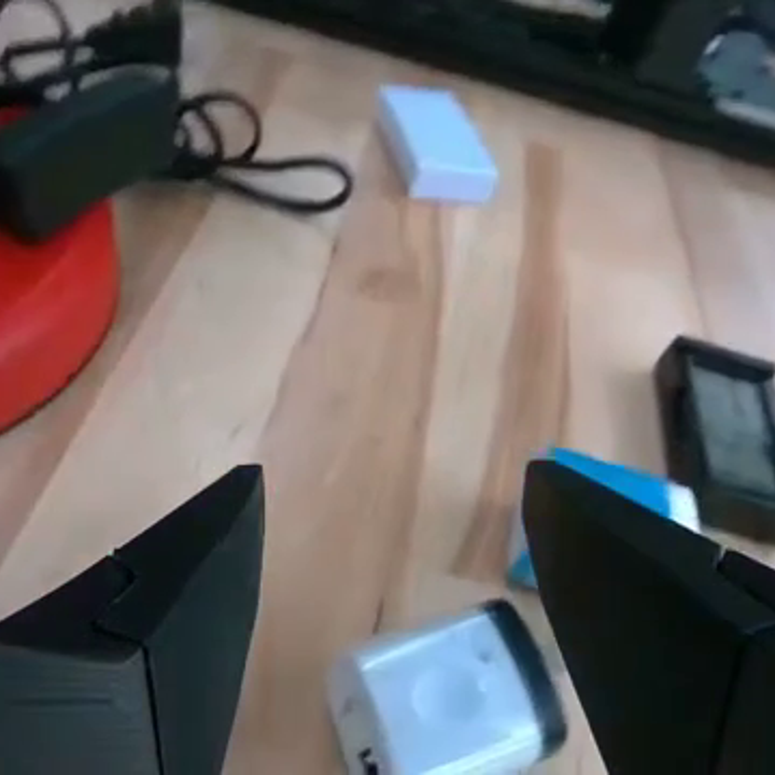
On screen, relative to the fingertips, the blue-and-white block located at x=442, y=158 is higher.
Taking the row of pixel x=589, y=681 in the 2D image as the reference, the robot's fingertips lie above it.
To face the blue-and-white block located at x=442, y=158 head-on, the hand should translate 0.025 meters to the right and 0.041 meters up.
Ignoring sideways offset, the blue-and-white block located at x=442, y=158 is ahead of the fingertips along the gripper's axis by 0.186 meters.
